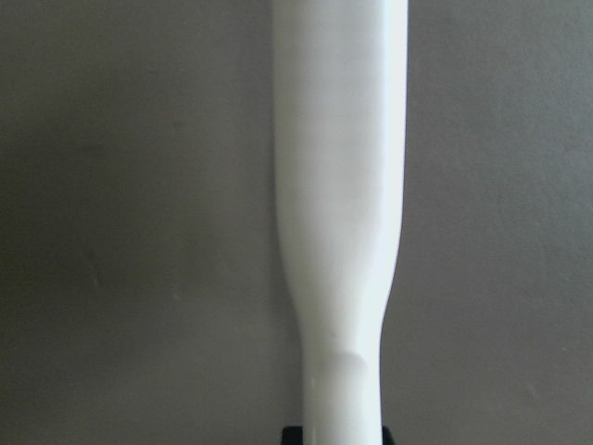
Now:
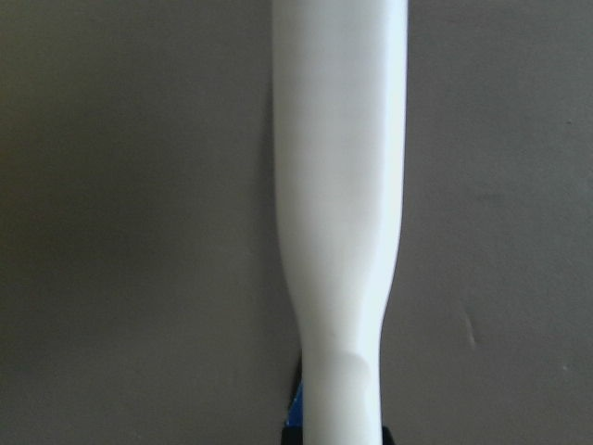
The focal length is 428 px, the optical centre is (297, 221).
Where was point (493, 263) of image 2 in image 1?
[109, 206]
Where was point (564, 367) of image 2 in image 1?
[180, 295]
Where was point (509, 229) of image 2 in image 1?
[118, 172]
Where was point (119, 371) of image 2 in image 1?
out of view
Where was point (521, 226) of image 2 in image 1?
[128, 169]
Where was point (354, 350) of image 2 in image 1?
moved
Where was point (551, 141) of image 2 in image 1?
[144, 87]
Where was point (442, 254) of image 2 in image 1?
[65, 202]
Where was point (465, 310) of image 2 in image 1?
[91, 252]
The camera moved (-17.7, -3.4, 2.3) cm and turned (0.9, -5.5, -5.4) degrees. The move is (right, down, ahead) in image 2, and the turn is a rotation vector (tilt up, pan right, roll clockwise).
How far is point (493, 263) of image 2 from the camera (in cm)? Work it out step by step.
In image 1: (109, 206)
Lens distortion: small
With the camera's turn undone = (109, 206) rotated by (-0.9, 5.5, 5.4) degrees = (158, 198)
Disparity in x = 158 - 493 = -335 px
Pixels from centre = 158 - 297 = -139 px
Depth = (focal length · move right - pixels from centre · move ahead) / disparity = (428 · (-17.7) - (-139) · 2.3) / (-335) = (-7575.6 - (-319.7)) / (-335) = -7255.9 / (-335) = 21.7 cm
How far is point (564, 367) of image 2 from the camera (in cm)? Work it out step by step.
In image 1: (180, 295)
Lens distortion: small
With the camera's turn undone = (180, 295) rotated by (-0.9, 5.5, 5.4) degrees = (216, 291)
Disparity in x = 216 - 564 = -348 px
Pixels from centre = 216 - 297 = -81 px
Depth = (focal length · move right - pixels from centre · move ahead) / disparity = (428 · (-17.7) - (-81) · 2.3) / (-348) = (-7575.6 - (-186.3)) / (-348) = -7389.3 / (-348) = 21.2 cm
